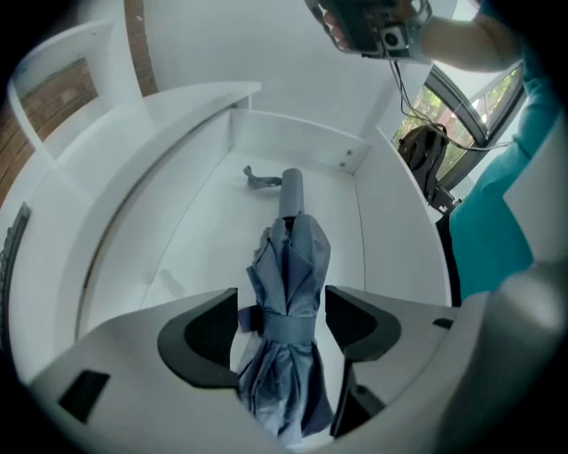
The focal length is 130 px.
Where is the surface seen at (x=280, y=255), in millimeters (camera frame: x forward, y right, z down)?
(99, -2, 22)

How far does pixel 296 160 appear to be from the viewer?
28.7cm

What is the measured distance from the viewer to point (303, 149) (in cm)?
27.3

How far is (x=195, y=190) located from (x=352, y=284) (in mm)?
298

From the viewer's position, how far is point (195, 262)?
0.158m

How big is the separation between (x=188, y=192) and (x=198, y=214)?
0.141 ft

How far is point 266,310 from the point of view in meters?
0.086

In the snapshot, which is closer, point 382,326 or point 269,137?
point 382,326

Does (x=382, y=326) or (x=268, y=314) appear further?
(x=268, y=314)

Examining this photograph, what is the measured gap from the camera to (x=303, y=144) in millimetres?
266

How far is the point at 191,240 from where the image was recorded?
0.170 meters

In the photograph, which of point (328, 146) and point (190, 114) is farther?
point (328, 146)

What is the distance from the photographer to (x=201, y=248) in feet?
0.550

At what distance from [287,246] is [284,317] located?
0.052 metres

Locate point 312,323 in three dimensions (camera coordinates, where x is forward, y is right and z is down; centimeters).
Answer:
(8.5, 2.1, 7.2)

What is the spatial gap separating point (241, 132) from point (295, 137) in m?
0.118

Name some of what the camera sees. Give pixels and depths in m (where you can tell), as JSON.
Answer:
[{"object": "open white drawer", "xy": [293, 143], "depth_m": 0.265}, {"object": "folded blue-grey umbrella", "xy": [288, 293], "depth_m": 0.091}, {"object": "dark bag", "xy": [422, 155]}]

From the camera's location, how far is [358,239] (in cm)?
21.5
